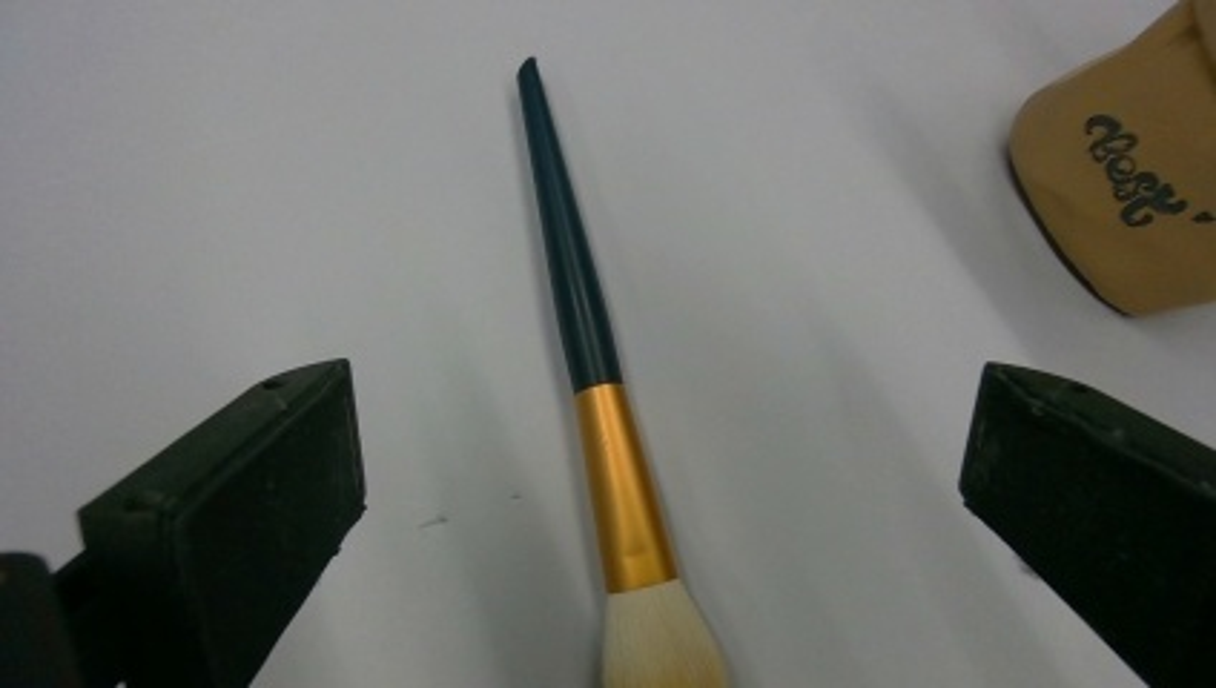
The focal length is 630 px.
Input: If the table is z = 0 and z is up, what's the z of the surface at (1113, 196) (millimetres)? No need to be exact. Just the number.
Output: 27
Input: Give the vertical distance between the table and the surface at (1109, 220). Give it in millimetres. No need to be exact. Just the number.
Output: 22
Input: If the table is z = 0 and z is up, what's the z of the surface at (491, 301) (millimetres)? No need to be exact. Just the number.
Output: 0
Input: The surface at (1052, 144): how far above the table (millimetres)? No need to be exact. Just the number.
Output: 20
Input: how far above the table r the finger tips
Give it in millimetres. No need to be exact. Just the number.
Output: 46
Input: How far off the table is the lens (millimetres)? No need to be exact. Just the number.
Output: 152
